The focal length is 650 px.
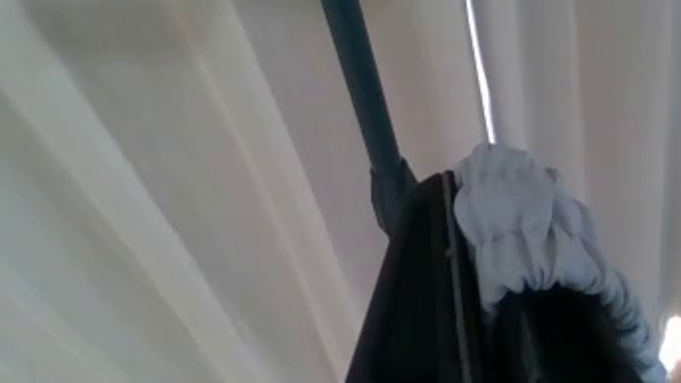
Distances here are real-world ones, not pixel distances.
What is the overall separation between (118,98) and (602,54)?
498 mm

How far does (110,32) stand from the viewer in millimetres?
638

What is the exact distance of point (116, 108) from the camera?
68.5cm

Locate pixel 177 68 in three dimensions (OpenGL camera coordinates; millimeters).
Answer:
(-158, 121, -673)

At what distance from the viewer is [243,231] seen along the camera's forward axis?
2.703ft

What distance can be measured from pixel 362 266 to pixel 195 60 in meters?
0.34

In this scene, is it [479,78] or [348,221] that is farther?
[348,221]

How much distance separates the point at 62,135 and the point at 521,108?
18.89 inches

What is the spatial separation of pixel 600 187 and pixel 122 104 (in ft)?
1.87

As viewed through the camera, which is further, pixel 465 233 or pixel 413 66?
pixel 413 66

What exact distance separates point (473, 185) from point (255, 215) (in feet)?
2.35

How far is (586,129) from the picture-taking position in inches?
29.64

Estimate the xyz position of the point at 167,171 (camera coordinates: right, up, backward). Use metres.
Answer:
(-0.186, 0.022, -0.743)

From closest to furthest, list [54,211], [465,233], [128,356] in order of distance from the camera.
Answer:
1. [465,233]
2. [54,211]
3. [128,356]

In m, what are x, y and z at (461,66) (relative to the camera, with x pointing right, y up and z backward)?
(0.124, 0.129, -0.666)

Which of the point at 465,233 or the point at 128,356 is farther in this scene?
the point at 128,356

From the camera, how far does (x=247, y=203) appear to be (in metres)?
0.80

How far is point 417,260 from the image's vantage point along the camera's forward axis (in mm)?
101

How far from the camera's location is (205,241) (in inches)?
32.28

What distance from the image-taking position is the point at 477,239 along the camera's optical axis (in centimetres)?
9.8

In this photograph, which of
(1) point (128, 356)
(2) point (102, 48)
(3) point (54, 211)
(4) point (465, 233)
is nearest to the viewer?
(4) point (465, 233)

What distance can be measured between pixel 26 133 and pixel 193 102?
0.17 metres

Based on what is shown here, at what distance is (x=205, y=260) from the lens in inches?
33.05
